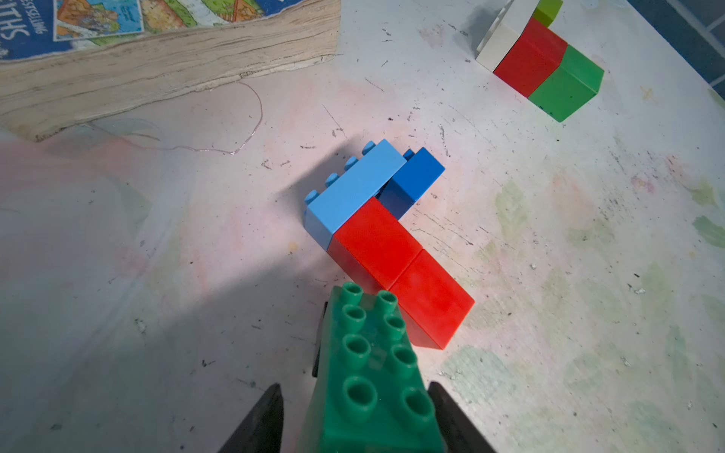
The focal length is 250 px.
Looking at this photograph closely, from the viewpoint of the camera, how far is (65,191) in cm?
13.5

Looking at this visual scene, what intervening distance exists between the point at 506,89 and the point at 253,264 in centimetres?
25.3

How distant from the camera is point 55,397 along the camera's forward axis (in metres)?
0.11

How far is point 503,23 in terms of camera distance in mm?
201

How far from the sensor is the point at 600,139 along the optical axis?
23.8 cm

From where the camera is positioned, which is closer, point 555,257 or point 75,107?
point 75,107

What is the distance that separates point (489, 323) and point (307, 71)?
20.8 cm

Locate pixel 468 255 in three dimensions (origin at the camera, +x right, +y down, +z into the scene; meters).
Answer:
(0.079, 0.009, 0.176)

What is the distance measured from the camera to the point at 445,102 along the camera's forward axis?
0.682 feet

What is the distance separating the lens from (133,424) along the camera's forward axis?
0.12 meters

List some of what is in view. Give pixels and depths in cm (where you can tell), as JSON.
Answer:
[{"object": "light-blue brick", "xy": [357, 187], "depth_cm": 13.6}, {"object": "red bricks", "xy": [395, 267], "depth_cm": 12.9}, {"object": "green brick", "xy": [372, 376]}, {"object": "dark-blue brick", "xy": [416, 176], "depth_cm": 14.6}]

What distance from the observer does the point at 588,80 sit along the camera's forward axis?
204 millimetres

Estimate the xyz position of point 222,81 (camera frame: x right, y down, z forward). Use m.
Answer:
(-0.087, -0.099, 0.167)

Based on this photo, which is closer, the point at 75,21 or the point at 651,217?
the point at 75,21

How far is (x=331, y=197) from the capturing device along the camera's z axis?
0.432 feet

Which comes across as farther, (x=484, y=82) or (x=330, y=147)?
(x=484, y=82)

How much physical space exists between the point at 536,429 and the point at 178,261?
0.752 feet

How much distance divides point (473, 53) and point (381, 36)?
0.285 feet
